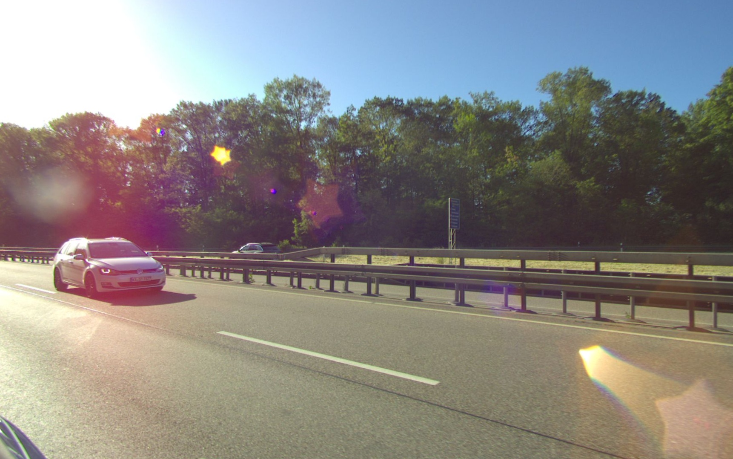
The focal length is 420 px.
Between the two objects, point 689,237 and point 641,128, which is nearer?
point 689,237

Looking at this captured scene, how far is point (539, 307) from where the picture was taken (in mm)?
11894

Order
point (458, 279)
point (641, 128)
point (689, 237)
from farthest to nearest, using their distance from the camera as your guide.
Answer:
point (641, 128) → point (689, 237) → point (458, 279)

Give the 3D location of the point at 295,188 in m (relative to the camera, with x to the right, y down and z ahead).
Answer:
(-12.32, -6.92, 72.87)

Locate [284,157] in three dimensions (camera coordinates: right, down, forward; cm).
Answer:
(-1364, -1149, 7005)

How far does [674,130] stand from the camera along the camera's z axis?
70.6m

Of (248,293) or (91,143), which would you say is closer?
(248,293)

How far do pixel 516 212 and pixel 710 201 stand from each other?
3057 cm

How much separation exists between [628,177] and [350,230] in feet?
137

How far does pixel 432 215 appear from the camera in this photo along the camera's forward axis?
53.7m

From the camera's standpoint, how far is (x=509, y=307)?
12.0m

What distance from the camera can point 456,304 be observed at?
40.7 ft

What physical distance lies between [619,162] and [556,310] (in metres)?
57.9

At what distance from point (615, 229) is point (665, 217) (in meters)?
5.26

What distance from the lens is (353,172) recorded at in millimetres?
71027

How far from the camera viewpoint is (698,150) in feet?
214

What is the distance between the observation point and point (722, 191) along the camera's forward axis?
5563 cm

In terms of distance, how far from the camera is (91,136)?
244 ft

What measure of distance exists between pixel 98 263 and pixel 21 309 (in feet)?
10.5

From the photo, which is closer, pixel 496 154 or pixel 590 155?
pixel 590 155

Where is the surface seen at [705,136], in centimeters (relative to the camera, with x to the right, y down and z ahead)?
(4857, -1300, 6227)

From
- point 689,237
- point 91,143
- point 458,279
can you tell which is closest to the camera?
point 458,279

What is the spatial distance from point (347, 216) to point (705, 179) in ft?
157
